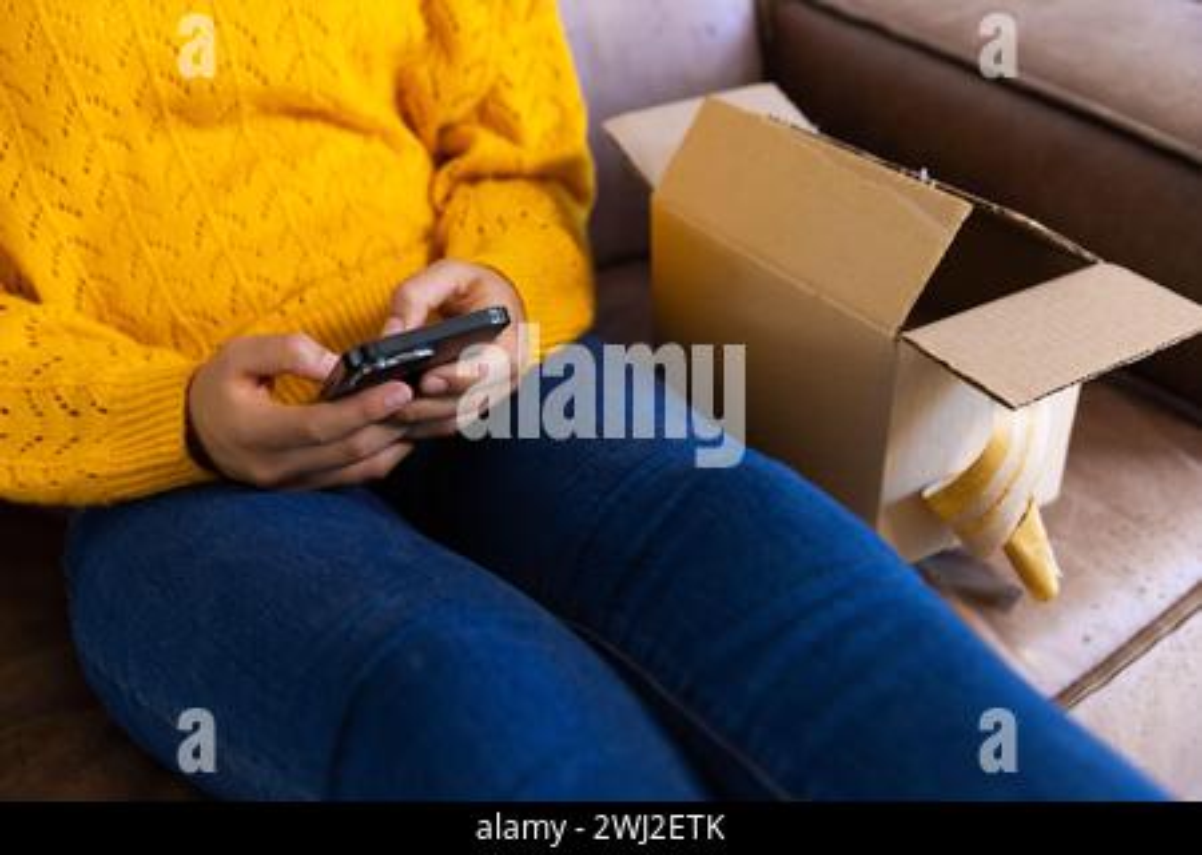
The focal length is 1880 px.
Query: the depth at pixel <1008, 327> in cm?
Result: 133 centimetres
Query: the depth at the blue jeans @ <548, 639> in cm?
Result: 118 centimetres
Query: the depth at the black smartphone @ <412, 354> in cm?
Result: 125 centimetres
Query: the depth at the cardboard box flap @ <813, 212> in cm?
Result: 144 centimetres
